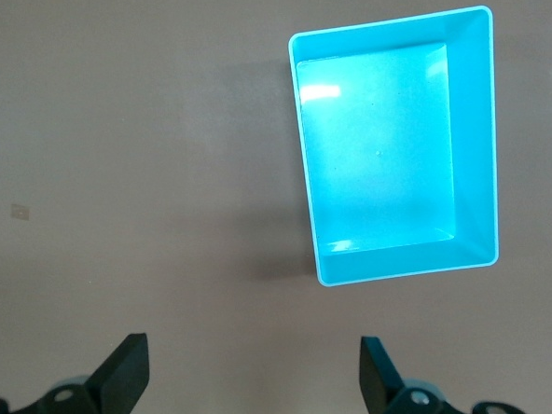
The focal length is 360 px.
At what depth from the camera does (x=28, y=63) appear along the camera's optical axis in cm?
53.6

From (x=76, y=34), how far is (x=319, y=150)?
0.392m

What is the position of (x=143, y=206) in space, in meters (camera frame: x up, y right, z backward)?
(0.001, -0.208, -0.566)

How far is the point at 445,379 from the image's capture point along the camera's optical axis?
1.973 ft

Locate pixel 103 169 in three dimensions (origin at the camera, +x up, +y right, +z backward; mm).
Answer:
(58, -266, -558)

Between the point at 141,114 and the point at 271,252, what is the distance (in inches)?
11.37

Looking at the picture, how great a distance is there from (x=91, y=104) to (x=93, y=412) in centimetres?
53.7

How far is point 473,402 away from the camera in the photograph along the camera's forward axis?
1.992 feet

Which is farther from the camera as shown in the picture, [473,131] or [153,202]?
[153,202]

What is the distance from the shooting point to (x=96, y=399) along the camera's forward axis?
0.366 feet

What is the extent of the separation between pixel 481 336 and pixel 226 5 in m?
0.656

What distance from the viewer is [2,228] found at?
1.889 feet

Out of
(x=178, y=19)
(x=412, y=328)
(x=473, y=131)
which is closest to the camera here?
(x=473, y=131)

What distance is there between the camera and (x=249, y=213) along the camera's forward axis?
564 millimetres

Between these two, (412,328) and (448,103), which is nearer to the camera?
(448,103)

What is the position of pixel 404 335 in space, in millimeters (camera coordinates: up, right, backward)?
(-213, 213, -591)

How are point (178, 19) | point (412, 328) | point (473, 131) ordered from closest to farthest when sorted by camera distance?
point (473, 131)
point (178, 19)
point (412, 328)

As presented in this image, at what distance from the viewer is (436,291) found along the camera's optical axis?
1.895 feet

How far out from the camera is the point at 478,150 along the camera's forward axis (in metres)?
0.478

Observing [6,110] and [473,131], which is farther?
[6,110]

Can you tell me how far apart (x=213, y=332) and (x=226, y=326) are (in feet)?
0.080

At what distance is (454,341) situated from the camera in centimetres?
59.0

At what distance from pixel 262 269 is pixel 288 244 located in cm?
5.9
